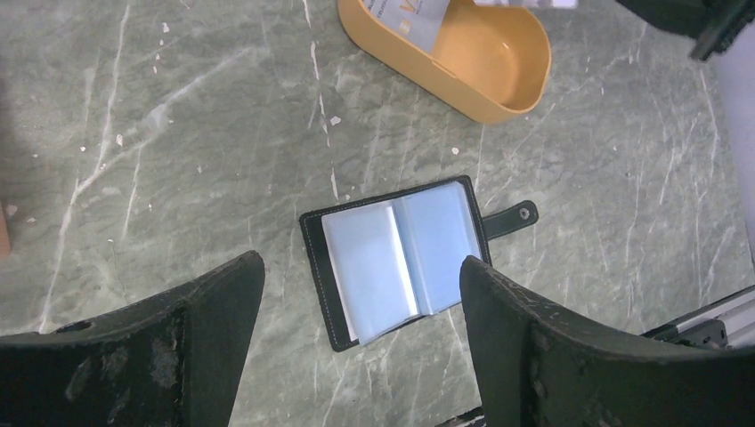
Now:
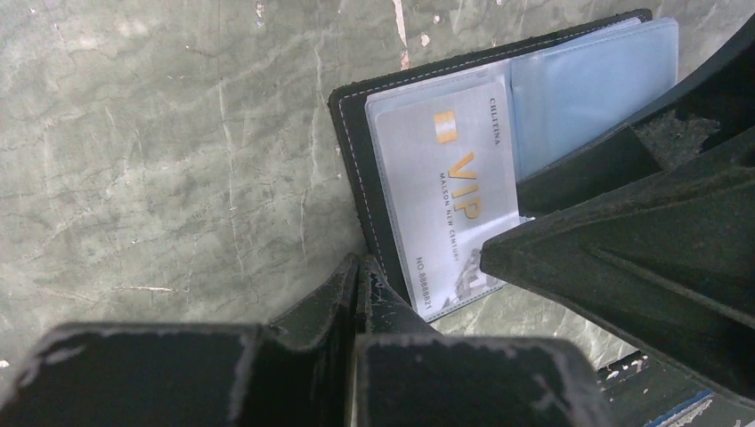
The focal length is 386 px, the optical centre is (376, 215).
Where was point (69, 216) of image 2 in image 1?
[172, 276]
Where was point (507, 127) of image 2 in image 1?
[392, 238]
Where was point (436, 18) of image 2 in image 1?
[353, 187]
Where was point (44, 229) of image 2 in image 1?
[161, 282]
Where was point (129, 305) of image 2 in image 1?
hidden
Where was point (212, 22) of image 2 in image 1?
[248, 191]
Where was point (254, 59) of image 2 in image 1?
[265, 206]
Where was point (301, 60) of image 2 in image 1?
[287, 206]
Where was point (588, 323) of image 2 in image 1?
[469, 365]
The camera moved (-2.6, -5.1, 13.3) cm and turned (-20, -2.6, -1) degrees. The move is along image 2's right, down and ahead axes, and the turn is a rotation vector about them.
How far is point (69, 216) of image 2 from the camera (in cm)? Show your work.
In image 1: (172, 276)
Lens distortion: small
Corrected for the turn = (172, 276) rotated by (20, 2.6, 1) degrees = (193, 137)
Parallax in x = 193 − 69 = 124 px
Pixels from centre = 193 − 376 = -183 px
Depth = (focal length × move right − pixels from centre × move ahead) ÷ parallax = (386 × (-2.6) − (-183) × 13.3) ÷ 124 = (-1003.6 − (-2433.9)) ÷ 124 = 1430.3 ÷ 124 = 11.5 cm
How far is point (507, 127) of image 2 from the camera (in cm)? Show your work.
In image 1: (392, 238)
Lens distortion: small
Corrected for the turn = (392, 238) rotated by (20, 2.6, 1) degrees = (412, 100)
Parallax in x = 412 − 507 = -95 px
Pixels from centre = 412 − 376 = 36 px
Depth = (focal length × move right − pixels from centre × move ahead) ÷ parallax = (386 × (-2.6) − 36 × 13.3) ÷ (-95) = (-1003.6 − 478.8) ÷ (-95) = -1482.4 ÷ (-95) = 15.6 cm
